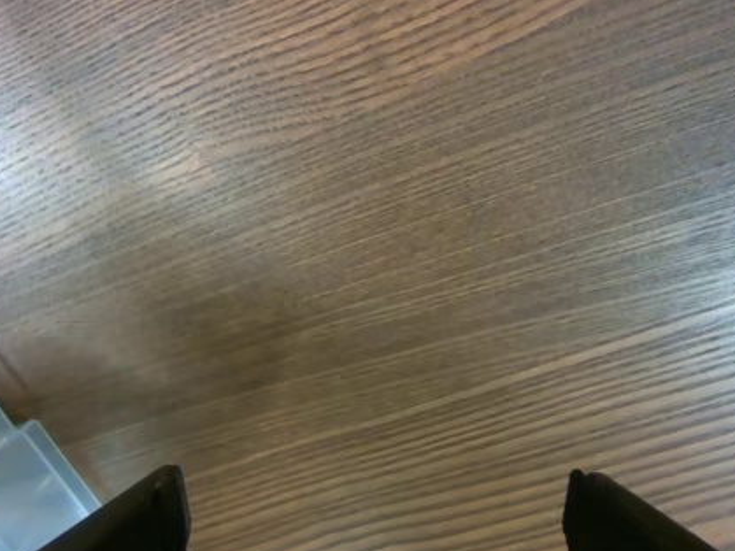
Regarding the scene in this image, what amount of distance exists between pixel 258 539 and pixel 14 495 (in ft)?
0.39

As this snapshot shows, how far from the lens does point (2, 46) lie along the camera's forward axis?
8.09 inches

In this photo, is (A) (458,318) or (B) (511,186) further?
(A) (458,318)

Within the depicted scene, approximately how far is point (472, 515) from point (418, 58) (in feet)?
0.65

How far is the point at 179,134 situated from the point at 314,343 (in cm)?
9.5

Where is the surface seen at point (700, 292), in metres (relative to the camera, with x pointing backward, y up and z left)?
(-0.209, -0.006, -0.127)

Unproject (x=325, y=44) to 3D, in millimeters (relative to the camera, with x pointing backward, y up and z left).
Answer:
(-193, 78, 14)

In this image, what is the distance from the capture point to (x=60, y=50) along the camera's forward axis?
0.668 feet

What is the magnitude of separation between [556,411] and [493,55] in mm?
143

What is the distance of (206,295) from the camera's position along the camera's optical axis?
9.13 inches

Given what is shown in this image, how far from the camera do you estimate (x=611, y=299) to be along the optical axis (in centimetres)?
21.4

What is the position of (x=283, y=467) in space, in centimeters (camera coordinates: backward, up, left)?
(-26.0, -8.8, 3.8)

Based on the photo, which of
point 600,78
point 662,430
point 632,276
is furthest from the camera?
point 662,430

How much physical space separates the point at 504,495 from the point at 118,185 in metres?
0.21

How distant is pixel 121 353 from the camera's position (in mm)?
246

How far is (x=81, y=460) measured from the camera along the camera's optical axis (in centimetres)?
27.1

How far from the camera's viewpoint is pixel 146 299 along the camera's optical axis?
0.23 m

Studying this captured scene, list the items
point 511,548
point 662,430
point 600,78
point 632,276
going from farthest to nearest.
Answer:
point 511,548, point 662,430, point 632,276, point 600,78

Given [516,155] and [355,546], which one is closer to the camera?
[516,155]

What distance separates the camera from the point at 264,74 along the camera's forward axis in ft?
0.65

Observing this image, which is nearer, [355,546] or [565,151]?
[565,151]

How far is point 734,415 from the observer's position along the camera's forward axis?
0.742 feet

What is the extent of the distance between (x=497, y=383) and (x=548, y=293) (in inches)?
1.72
